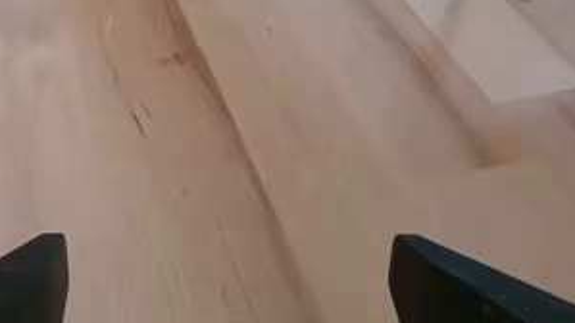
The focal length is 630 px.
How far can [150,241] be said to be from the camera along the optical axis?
0.174m

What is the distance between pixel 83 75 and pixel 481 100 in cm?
14.2

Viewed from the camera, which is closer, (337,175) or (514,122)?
(337,175)

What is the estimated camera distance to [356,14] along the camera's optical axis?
0.857 ft

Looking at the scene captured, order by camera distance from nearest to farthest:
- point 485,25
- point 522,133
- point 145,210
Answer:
point 145,210 → point 522,133 → point 485,25

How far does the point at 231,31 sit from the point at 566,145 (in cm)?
12.4

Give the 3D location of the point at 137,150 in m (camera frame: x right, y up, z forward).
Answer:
(-0.048, 0.003, 0.195)

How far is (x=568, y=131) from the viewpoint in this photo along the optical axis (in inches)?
9.12

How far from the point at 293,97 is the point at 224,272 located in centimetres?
7.6

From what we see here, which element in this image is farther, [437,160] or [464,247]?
[437,160]

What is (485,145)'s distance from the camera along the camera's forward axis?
0.221 metres

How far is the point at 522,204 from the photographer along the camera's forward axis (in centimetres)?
20.6

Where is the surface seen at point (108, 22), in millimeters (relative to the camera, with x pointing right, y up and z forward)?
(-70, 55, 235)

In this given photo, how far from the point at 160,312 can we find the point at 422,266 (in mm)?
84

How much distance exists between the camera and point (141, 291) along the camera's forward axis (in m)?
0.164

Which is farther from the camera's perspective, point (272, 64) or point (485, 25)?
point (485, 25)

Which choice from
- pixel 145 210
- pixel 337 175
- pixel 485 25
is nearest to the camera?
pixel 145 210

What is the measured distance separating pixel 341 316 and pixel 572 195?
0.091 metres

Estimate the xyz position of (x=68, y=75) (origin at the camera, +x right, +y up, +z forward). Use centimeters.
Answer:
(-7.8, 3.1, 21.3)

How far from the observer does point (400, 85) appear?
0.772 feet

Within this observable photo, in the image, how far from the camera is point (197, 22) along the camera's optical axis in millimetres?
243

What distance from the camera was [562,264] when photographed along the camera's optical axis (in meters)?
0.193
